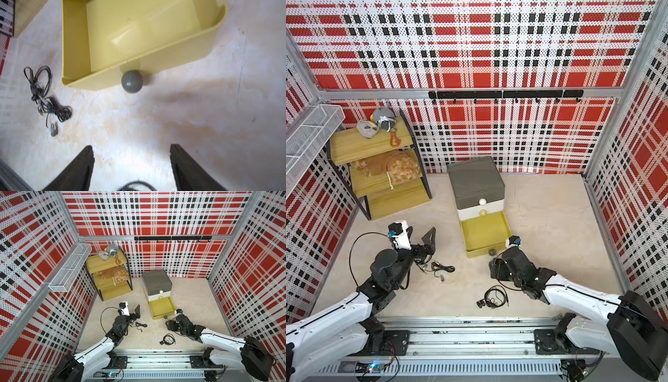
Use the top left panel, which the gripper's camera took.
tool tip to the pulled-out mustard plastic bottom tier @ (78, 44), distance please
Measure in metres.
Around 0.191 metres

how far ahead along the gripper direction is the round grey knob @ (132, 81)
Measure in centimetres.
Around 6.1 centimetres

